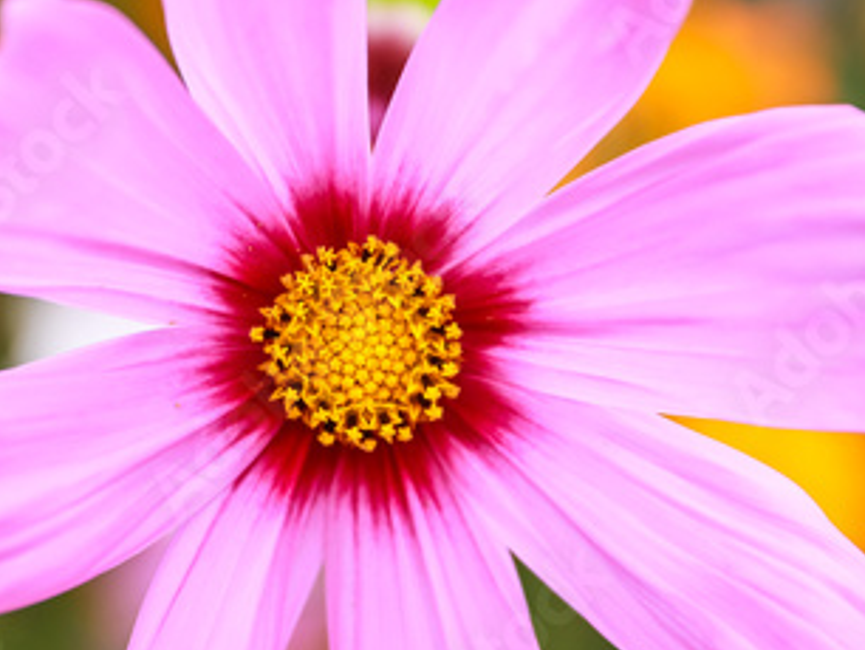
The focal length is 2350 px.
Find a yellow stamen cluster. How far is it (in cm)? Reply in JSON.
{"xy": [360, 346], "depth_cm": 18.1}
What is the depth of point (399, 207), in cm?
17.8
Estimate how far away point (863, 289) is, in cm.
17.1
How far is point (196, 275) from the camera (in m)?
0.175
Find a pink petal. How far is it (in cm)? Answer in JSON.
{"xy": [744, 272], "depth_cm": 17.2}
